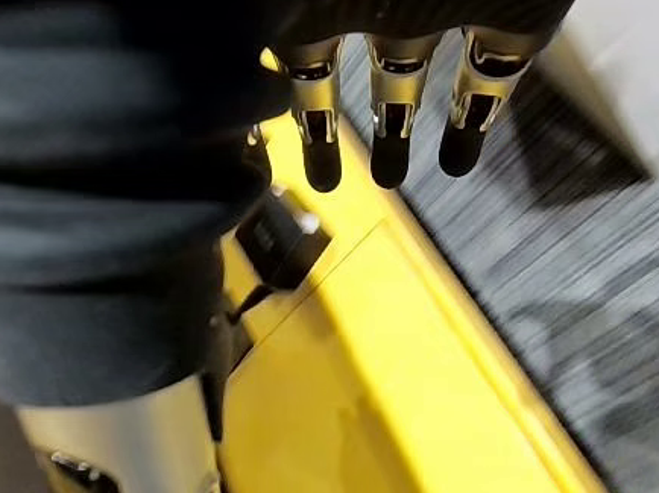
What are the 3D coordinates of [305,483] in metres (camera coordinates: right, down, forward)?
(-0.028, 0.282, 0.540)

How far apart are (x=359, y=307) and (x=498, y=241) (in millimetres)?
245

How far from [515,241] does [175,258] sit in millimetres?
615

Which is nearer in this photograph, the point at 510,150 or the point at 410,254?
the point at 410,254

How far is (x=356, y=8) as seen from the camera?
0.241 feet

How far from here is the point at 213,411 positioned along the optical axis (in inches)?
3.39

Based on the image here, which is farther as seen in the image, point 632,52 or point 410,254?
point 410,254

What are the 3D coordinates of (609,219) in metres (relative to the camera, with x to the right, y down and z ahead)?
(0.340, -0.033, 0.534)

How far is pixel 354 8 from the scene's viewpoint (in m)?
0.073

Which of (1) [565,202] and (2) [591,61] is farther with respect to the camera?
(1) [565,202]

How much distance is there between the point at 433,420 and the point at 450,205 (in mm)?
346

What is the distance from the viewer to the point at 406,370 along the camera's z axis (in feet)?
1.525

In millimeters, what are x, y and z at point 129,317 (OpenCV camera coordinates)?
(-27, 10, 63)

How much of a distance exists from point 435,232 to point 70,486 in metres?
0.651

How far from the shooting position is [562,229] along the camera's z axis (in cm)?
57.1

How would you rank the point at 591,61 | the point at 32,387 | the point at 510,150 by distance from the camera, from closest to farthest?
the point at 32,387 < the point at 591,61 < the point at 510,150

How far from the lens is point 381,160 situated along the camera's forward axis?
0.176 meters

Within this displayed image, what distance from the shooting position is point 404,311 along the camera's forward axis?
0.474 meters

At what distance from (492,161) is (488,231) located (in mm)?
101

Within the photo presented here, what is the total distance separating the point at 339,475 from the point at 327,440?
3.9 cm

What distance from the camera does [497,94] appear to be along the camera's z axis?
126 millimetres

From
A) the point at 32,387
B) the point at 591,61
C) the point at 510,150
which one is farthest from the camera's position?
the point at 510,150

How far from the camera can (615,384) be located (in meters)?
0.517
